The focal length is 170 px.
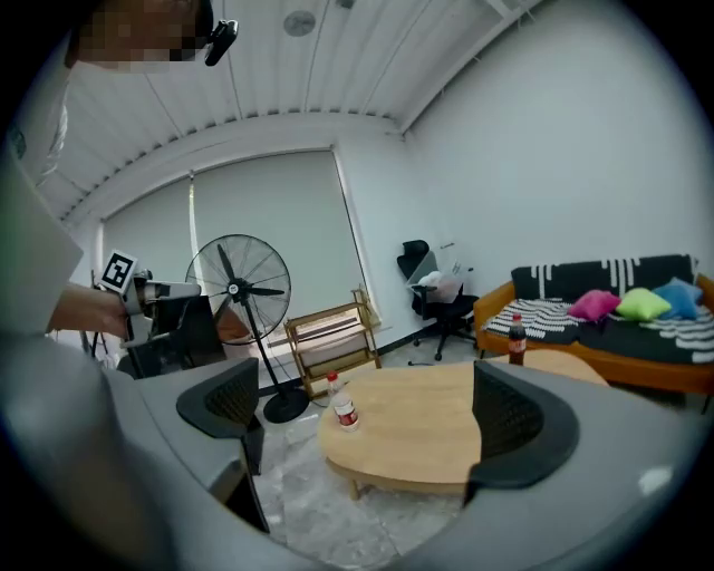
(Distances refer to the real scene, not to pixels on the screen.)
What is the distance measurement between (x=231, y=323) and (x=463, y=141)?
108.18 inches

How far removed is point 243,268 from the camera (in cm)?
104.5

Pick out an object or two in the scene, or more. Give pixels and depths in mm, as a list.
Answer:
- table (436,429): 374 mm

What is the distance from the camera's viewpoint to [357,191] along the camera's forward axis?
1.674 metres

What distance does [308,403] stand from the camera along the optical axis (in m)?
1.176

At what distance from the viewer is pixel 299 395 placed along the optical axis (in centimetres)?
126.7

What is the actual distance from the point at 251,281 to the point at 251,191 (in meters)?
1.133

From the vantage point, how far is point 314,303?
167.1cm

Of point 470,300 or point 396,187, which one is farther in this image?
point 396,187

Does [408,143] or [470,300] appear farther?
[408,143]

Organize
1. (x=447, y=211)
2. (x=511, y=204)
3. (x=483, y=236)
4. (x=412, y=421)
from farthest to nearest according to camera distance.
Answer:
(x=447, y=211) > (x=483, y=236) > (x=511, y=204) > (x=412, y=421)

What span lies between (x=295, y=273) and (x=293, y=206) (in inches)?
28.04

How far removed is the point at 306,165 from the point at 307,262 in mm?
1148

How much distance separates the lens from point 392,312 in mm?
1755

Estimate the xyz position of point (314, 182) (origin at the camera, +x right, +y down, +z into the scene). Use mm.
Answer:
(-507, -1112, 1721)

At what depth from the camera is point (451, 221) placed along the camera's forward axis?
5.768 ft

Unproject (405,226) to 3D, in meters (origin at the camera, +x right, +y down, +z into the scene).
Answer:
(0.516, -0.612, 1.826)

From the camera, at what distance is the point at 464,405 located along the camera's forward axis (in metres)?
0.420
